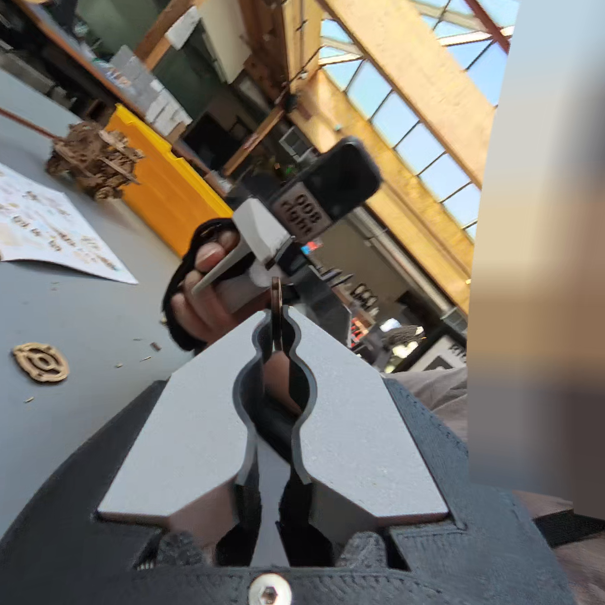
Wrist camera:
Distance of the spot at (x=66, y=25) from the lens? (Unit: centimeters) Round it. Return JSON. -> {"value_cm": 303}
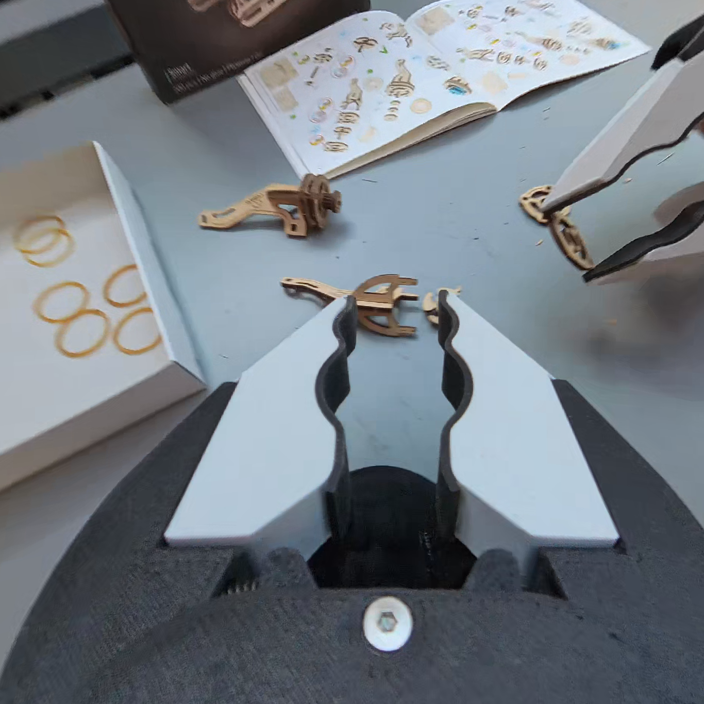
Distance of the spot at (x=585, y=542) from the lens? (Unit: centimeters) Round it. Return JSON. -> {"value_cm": 6}
